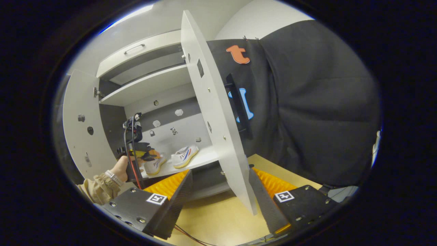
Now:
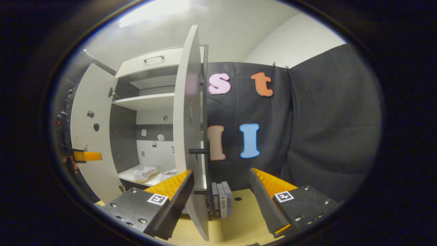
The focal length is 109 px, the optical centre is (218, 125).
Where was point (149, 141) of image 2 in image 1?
[145, 132]
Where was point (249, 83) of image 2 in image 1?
[226, 55]
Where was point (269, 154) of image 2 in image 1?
[262, 114]
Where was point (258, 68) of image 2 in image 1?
[231, 42]
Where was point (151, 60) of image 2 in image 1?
[132, 51]
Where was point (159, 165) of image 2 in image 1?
[165, 153]
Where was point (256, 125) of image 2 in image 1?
[243, 89]
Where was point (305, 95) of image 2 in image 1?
[280, 58]
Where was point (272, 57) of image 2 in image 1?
[242, 32]
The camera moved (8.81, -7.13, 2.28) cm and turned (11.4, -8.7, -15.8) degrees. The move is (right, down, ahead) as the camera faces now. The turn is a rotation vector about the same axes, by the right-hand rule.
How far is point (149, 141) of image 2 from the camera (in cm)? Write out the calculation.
Match in image 1: (145, 132)
Lens distortion: too large to triangulate
Depth by eye ~ 63.7 cm
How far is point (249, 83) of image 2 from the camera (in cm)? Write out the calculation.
Match in image 1: (226, 55)
Lens distortion: too large to triangulate
Depth by eye ~ 84.4 cm
